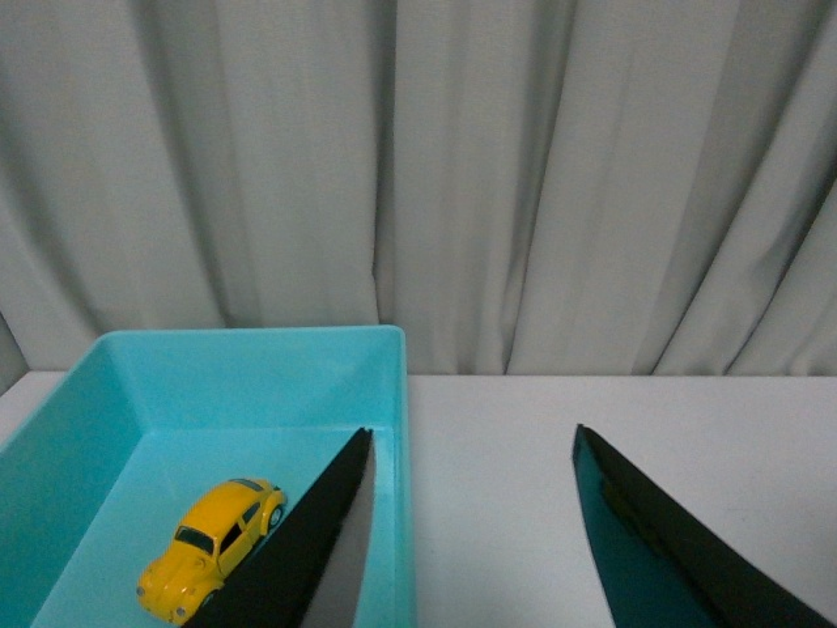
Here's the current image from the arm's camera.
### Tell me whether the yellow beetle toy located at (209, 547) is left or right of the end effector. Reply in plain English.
Left, no doubt.

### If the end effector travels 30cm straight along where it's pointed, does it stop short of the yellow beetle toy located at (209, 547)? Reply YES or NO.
NO

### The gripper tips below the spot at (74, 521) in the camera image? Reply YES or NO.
NO.

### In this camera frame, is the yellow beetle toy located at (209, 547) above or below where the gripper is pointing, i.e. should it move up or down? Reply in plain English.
It has to go down to point at the yellow beetle toy located at (209, 547).

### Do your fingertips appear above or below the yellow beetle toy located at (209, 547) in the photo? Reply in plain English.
In the photo, the fingertips are above the yellow beetle toy located at (209, 547).

